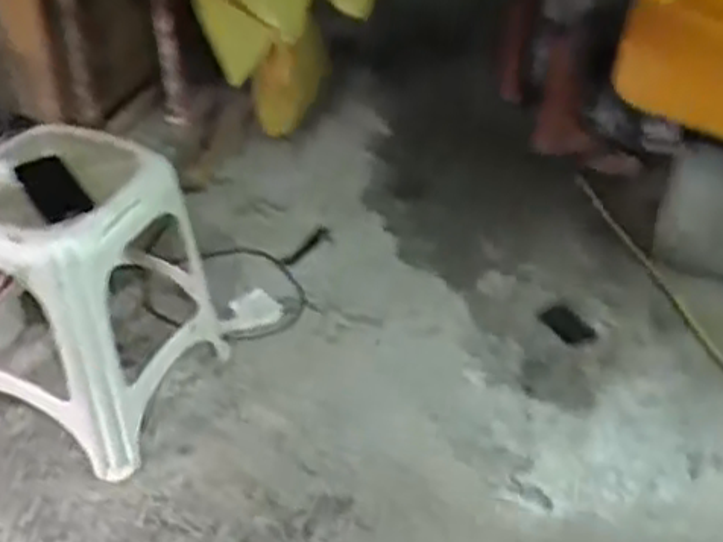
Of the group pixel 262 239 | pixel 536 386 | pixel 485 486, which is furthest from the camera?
pixel 262 239

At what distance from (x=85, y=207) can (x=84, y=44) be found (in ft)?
2.725

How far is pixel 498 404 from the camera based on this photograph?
1805 mm

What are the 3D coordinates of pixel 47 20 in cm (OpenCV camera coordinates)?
(-69.1, -55.2, 203.6)

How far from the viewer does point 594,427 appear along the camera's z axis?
1747 mm

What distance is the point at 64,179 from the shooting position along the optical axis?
139.1 cm

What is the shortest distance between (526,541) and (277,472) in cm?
43.7

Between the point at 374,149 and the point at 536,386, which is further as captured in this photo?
the point at 374,149

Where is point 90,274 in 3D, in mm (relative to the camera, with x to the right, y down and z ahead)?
(-394, 4, 1348)

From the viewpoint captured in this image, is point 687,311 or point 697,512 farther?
point 687,311

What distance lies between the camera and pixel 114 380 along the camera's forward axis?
149.5 cm

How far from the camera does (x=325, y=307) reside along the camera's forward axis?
1.969 m

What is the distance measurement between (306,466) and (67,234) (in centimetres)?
61.9

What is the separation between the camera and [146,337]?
1816 millimetres

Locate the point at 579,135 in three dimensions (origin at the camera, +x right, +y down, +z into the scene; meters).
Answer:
(0.528, -0.328, 2.320)

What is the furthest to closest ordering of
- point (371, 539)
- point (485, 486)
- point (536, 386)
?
point (536, 386), point (485, 486), point (371, 539)

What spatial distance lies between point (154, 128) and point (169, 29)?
39.0cm

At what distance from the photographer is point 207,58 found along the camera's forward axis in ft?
6.252

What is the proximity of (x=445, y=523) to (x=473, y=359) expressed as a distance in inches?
15.03

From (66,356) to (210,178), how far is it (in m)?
0.989

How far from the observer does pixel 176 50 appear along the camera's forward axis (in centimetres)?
196.0

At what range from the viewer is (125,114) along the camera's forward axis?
7.367 ft

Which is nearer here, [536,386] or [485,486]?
[485,486]
